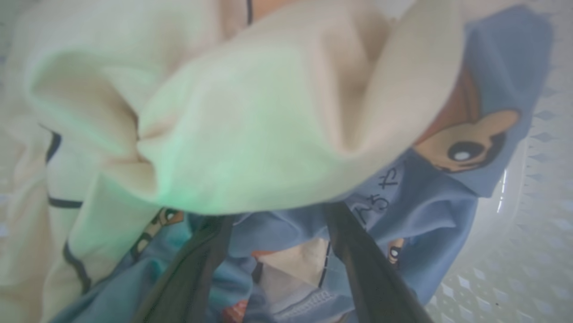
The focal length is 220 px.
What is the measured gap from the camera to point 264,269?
4.67 inches

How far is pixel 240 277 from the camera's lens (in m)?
0.10

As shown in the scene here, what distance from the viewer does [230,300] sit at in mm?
101

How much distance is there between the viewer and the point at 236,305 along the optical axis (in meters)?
0.10

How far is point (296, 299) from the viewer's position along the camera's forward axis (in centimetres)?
12.1

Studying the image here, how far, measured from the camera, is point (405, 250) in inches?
4.47

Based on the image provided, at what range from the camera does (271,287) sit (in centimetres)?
12.1

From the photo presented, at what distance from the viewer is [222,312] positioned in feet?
0.33
